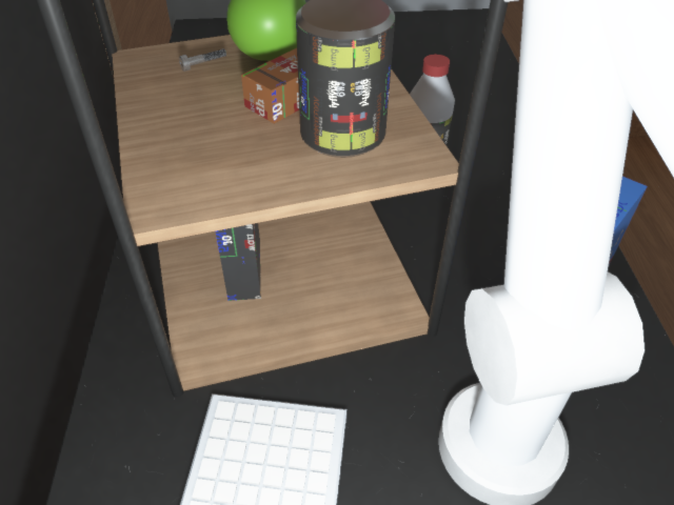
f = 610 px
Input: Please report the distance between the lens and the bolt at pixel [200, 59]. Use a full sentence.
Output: Seen from the camera, the bolt at pixel [200, 59] lies at a depth of 605 mm.
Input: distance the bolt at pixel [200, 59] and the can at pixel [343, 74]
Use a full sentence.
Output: As the crow flies, the bolt at pixel [200, 59] to the can at pixel [343, 74] is 220 mm.
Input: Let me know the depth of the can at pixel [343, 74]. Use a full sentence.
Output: The camera sees the can at pixel [343, 74] at a depth of 449 mm.
